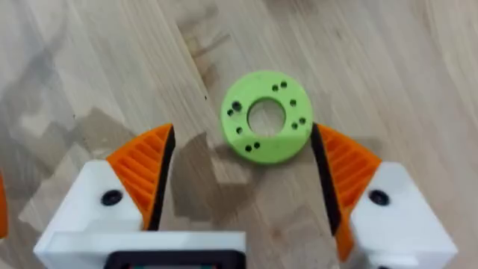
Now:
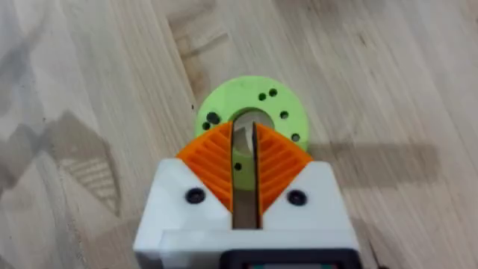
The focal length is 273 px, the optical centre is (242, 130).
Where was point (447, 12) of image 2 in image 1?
[402, 11]
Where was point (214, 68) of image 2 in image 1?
[221, 64]
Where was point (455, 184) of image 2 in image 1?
[414, 144]
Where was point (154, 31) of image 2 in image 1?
[166, 35]
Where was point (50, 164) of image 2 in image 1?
[84, 154]
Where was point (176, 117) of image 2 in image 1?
[192, 107]
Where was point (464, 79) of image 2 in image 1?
[416, 63]
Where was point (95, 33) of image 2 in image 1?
[113, 38]
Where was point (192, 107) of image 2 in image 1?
[205, 97]
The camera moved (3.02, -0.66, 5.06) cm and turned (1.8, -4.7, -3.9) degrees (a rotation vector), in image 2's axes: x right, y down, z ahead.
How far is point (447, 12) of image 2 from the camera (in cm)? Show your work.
Match in image 1: (402, 11)
Lens distortion: small
With the camera's turn undone = (402, 11) rotated by (-1.8, 4.7, 3.9) degrees = (439, 27)
Disparity in y = 27 - 12 = 15 px
Pixels from centre = 27 - 130 = -103 px
Depth = (focal length · move down - pixels from centre · move ahead) / disparity = (273 · (-0.66) - (-103) · 5.06) / 15 = (-180.18 - (-521.18)) / 15 = 341 / 15 = 22.7 cm
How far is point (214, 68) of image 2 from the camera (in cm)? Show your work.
Match in image 1: (221, 64)
Lens distortion: small
With the camera's turn undone = (221, 64) rotated by (-1.8, 4.7, 3.9) degrees = (248, 73)
Disparity in x = 248 - 214 = 34 px
Pixels from centre = 248 - 242 = 6 px
Depth = (focal length · move right - pixels from centre · move ahead) / disparity = (273 · 3.02 - 6 · 5.06) / 34 = (824.46 - 30.36) / 34 = 794.1 / 34 = 23.4 cm
